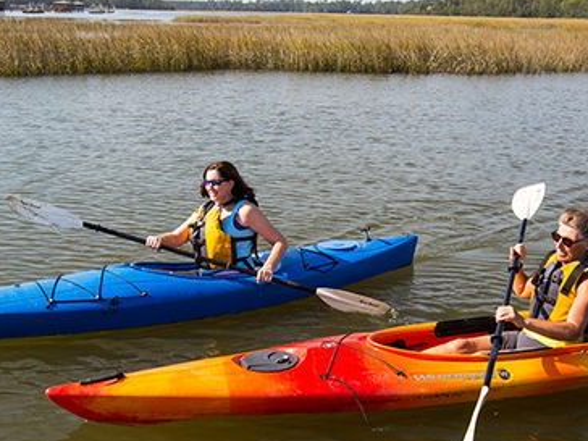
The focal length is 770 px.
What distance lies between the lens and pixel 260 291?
20.3ft

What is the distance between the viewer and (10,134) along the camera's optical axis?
41.8ft

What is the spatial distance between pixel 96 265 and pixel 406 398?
3.63 metres

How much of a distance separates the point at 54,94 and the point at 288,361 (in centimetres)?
1420

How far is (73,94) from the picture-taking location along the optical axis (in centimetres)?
1743

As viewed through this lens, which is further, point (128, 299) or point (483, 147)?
point (483, 147)

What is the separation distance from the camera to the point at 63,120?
14.2m

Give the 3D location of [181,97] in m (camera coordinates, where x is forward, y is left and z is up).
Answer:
(17.76, 2.56, 2.78)

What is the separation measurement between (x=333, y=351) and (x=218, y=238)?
65.6 inches

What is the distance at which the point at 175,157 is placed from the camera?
461 inches

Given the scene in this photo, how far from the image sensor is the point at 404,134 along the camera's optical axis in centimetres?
1402

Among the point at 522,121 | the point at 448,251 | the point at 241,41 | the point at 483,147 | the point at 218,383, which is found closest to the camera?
the point at 218,383

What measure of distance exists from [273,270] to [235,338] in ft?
1.96

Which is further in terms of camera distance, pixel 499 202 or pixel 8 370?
pixel 499 202

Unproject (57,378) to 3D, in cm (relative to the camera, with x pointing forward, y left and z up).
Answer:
(489, 153, -102)

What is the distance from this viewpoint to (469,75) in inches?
929

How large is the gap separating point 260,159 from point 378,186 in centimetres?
219

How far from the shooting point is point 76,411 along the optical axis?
4.20 metres

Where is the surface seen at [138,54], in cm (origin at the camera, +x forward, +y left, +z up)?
(2148, 429, 456)

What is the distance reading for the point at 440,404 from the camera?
15.3ft

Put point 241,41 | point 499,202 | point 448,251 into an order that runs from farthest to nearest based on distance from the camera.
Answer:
point 241,41
point 499,202
point 448,251

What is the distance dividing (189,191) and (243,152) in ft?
8.19

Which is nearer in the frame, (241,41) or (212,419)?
(212,419)
